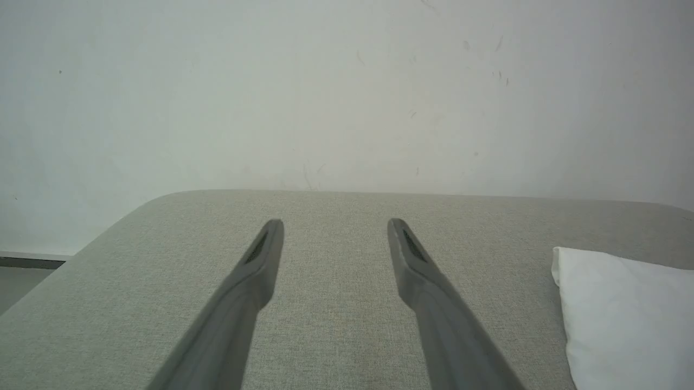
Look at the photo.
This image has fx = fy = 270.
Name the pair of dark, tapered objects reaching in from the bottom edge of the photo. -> Gripper fingers
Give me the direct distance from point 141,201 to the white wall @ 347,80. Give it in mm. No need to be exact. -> About 627 mm.
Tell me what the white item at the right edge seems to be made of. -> It seems to be made of fabric.
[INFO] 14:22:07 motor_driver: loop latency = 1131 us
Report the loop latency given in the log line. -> The loop latency is 1131 us.
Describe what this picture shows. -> Two dark gripper fingers extend over a grey textured surface with a folded white item on the right and a scuffed, pale wall behind.
